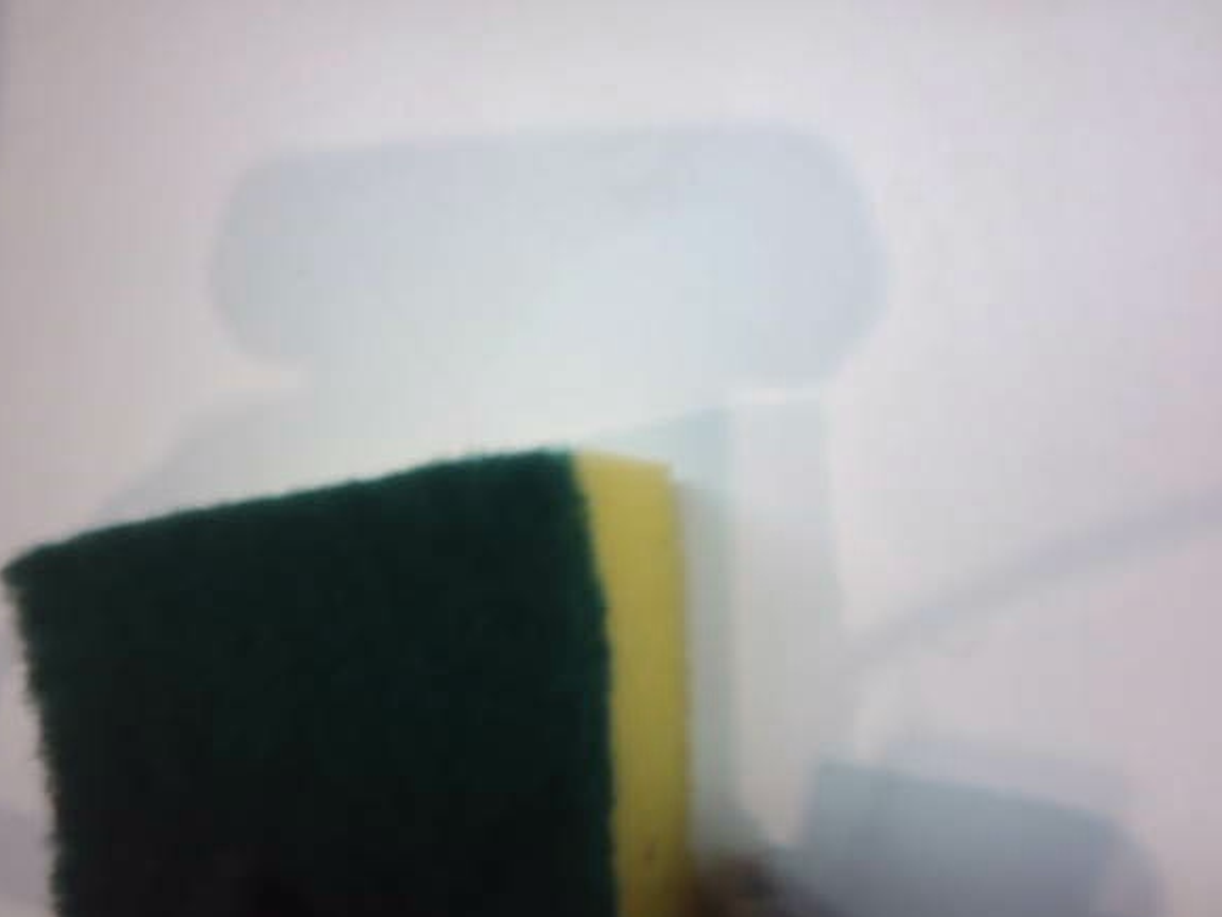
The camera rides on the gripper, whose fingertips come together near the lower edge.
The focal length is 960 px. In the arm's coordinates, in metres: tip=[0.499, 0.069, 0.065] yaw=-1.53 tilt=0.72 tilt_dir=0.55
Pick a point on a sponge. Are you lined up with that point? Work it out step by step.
Sponge: at (365, 722)
Where the gripper would land if lowered vertically: (506, 875)
Gap right in the image ≈ -0.007 m
Gap up in the image ≈ 0.016 m
Image right, in the arm's axes = (cos(yaw), sin(yaw)) = (cos(-1.53), sin(-1.53)) = (0.041, -0.999)
Image up, in the arm's axes = (-sin(yaw), cos(yaw)) = (0.999, 0.041)
Move = gap right × image right + gap up × image up = -0.007 × (0.041, -0.999) + 0.016 × (0.999, 0.041) = (0.016, 0.008) m
New position = tip + move = (0.499, 0.069) + (0.016, 0.008) = (0.515, 0.077) m
Length of the move = √(0.016² + 0.008²) = 0.018 m
Lined up (within 0.02 m)? 0.018 < 0.02, so yes
